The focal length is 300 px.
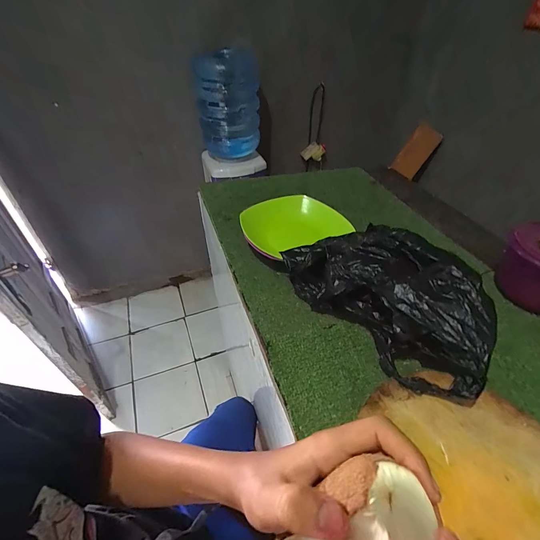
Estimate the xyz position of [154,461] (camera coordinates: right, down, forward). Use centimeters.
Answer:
(-11.1, 18.4, 28.7)

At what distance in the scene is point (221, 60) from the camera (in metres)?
1.20

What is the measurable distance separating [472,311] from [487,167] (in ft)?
4.65

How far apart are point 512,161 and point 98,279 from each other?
2.43 m

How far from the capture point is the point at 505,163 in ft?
4.48

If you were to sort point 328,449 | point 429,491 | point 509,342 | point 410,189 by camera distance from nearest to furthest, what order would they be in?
point 429,491 → point 328,449 → point 509,342 → point 410,189

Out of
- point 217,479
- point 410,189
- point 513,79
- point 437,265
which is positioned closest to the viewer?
point 217,479

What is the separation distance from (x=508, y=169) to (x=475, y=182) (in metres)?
0.13

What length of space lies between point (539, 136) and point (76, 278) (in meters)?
2.61

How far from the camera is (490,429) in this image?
0.35 m

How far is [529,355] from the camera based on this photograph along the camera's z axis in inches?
17.36

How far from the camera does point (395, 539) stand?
0.454 ft

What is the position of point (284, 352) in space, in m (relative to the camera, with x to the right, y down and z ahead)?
(0.021, 0.120, 0.437)

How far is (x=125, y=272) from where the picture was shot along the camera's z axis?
2055 mm

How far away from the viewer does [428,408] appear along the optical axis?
366mm

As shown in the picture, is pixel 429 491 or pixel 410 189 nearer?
pixel 429 491

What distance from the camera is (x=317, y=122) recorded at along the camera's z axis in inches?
64.95

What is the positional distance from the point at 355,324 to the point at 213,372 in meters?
1.24

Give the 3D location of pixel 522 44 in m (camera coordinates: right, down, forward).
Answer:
(0.929, -0.831, 1.100)

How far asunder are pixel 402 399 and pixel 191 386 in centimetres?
137.6

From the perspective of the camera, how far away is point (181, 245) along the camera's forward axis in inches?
77.93

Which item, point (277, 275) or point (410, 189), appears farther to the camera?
point (410, 189)

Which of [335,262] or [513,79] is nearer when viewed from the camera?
[335,262]
